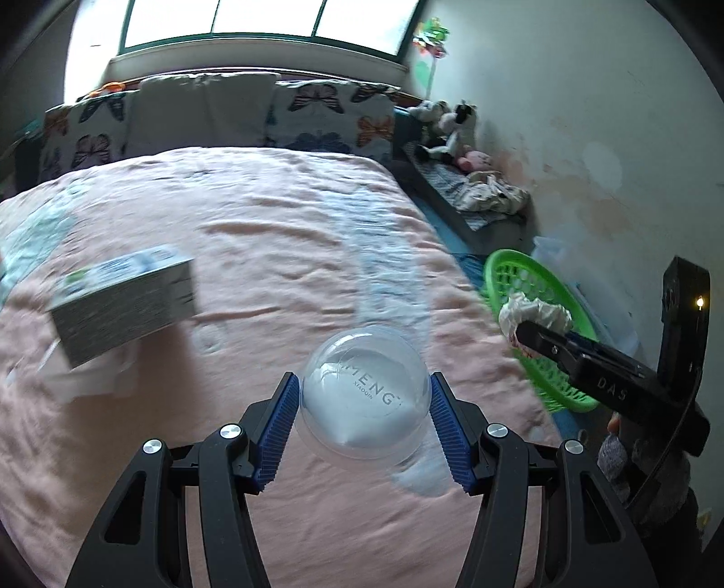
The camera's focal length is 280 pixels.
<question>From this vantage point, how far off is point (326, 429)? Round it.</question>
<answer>approximately 11 centimeters</answer>
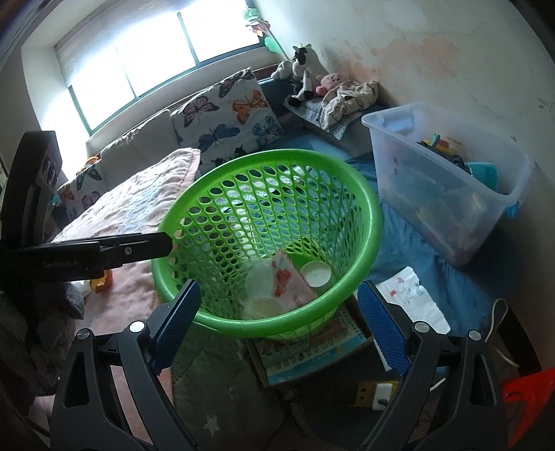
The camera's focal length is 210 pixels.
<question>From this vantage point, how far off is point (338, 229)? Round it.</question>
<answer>approximately 31 centimeters</answer>
